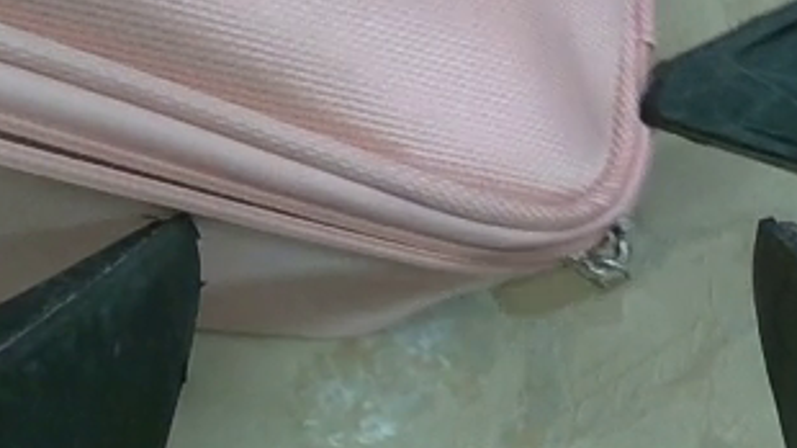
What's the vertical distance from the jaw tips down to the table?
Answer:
about 3.8 inches
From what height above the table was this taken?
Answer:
about 8.7 inches
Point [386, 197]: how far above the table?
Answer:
about 3.6 inches
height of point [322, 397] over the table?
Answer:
about 0.0 inches
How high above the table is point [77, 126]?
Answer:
about 3.5 inches
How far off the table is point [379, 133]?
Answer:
about 3.8 inches
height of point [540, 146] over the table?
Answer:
about 3.8 inches
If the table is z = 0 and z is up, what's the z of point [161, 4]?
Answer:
about 3.9 inches
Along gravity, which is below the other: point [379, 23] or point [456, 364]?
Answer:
point [456, 364]
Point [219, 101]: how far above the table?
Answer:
about 3.7 inches
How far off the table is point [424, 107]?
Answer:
about 3.8 inches
